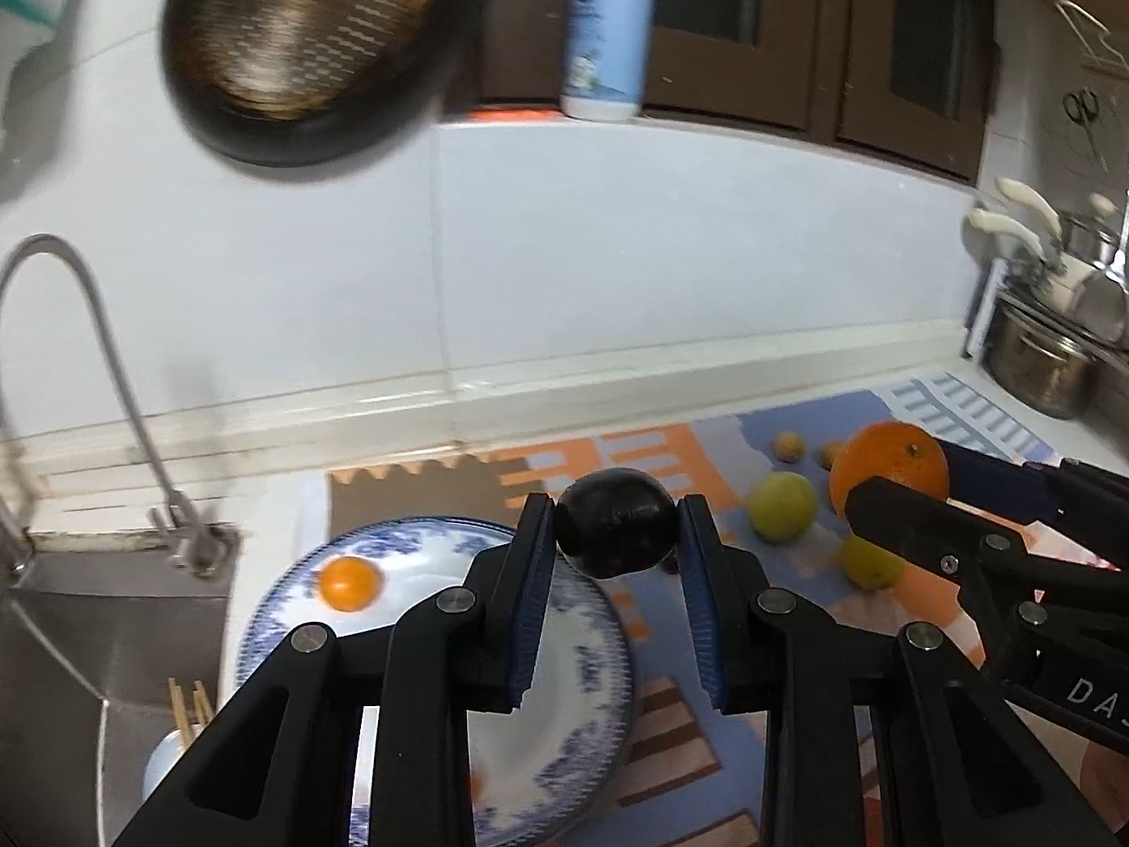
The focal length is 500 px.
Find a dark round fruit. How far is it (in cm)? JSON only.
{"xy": [617, 520], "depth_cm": 11.0}
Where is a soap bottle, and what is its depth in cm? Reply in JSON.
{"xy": [609, 25], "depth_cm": 28.3}
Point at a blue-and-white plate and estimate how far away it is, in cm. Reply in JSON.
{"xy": [588, 681], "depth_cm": 21.6}
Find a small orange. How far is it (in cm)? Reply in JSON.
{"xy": [348, 585], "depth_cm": 23.1}
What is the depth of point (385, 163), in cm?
27.5
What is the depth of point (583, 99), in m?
0.316
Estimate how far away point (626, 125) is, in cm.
32.4
